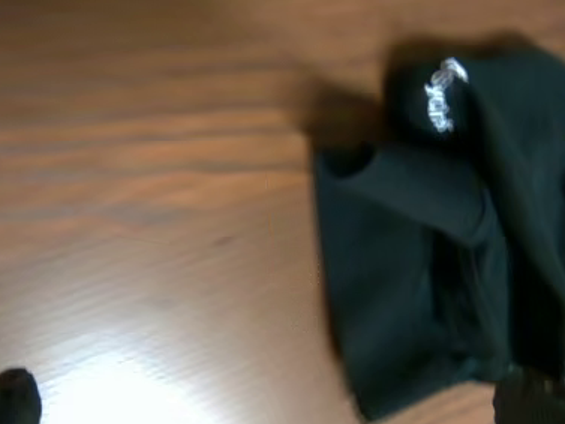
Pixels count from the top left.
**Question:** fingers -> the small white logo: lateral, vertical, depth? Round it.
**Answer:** 9 centimetres right, 3 centimetres up and 18 centimetres forward

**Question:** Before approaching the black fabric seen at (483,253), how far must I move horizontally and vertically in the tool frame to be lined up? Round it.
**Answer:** 12 centimetres right and 6 centimetres down

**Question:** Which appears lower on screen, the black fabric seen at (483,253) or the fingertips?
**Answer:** the fingertips

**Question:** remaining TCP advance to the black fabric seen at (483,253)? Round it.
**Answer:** 16 centimetres

